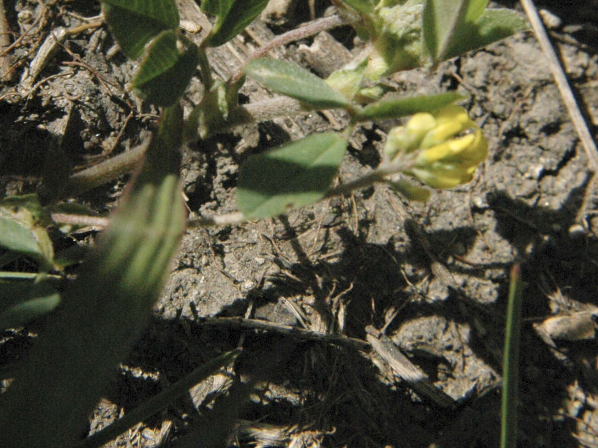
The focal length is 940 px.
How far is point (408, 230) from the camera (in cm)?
12.0
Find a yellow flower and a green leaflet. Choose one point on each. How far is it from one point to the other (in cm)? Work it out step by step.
Yellow flower: at (439, 146), depth ≈ 8.7 cm
Green leaflet: at (290, 176), depth ≈ 8.8 cm
Gap across the image ≈ 1.4 cm
Depth gap = 8.8 - 8.7 = 0.1 cm
Distance = sqrt(gap across the image^2 + depth gap^2) = sqrt(1.4^2 + 0.1^2) = 1.4 cm
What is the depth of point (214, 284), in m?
0.111
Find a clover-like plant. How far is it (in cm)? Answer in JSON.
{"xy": [298, 88], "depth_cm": 8.9}
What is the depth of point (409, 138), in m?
0.088
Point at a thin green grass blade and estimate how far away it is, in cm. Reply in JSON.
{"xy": [74, 358], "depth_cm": 7.3}
